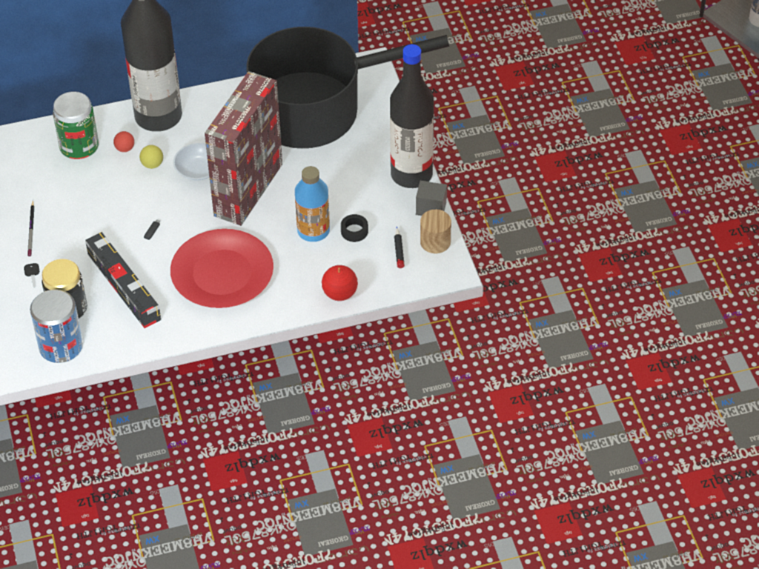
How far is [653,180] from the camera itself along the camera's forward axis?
15.522ft

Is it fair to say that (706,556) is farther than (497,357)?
No

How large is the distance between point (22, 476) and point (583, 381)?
3.907ft

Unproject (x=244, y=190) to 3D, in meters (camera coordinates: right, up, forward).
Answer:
(-0.233, 0.162, 3.549)

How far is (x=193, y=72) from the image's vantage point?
4.14 m

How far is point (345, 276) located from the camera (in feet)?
11.31

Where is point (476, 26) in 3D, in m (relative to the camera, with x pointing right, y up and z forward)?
(0.238, 0.636, 5.062)

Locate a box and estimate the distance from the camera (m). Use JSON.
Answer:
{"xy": [244, 148], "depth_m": 3.484}

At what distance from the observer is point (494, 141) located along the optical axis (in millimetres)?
4814

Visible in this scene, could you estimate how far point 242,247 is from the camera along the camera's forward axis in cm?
355.2

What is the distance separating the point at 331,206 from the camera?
362.1cm

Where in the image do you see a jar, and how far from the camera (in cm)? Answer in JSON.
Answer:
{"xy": [75, 125], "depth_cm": 362.7}

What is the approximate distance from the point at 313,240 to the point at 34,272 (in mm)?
483

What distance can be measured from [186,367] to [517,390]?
709 mm

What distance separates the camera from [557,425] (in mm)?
4296

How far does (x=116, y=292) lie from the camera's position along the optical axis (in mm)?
3500

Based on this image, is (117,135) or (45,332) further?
(117,135)

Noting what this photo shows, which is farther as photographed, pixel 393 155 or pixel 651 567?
pixel 651 567

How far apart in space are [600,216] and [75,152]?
4.711ft
